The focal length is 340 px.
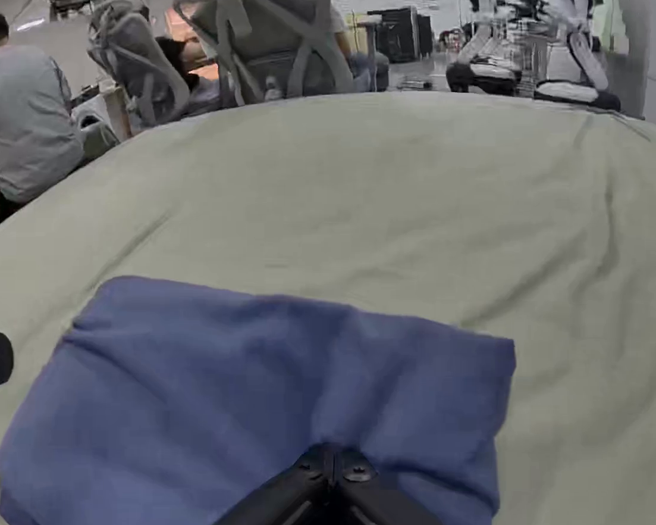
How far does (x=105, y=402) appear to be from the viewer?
143mm

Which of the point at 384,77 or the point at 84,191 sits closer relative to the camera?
the point at 84,191

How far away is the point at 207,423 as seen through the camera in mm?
135

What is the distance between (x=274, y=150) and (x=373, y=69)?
0.988 m

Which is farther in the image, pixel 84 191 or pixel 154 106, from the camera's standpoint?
pixel 154 106

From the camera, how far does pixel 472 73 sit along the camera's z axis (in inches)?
110.34

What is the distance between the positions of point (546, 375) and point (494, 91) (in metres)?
3.573

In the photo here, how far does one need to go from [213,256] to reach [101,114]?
8.511 ft

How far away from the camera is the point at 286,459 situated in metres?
0.123

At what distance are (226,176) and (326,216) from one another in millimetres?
212

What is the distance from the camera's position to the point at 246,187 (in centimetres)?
40.2

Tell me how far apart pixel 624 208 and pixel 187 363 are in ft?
1.353

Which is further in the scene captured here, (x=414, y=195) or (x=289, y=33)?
(x=289, y=33)

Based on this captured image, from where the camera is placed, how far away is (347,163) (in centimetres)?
41.4

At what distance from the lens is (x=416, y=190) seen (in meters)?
0.330

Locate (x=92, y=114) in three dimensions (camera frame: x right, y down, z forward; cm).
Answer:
(-171.9, -112.8, 196.9)

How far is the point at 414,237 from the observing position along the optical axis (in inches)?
10.25

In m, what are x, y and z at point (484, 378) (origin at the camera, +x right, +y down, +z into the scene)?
(0.069, 0.050, 0.132)

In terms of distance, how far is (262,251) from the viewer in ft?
0.901

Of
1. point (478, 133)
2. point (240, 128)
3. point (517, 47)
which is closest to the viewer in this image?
point (478, 133)

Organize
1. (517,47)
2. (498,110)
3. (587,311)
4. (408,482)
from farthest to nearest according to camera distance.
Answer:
(517,47) > (498,110) > (587,311) > (408,482)

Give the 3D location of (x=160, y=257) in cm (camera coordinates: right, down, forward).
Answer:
(-15.9, -0.8, 29.8)

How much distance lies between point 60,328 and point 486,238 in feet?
1.207
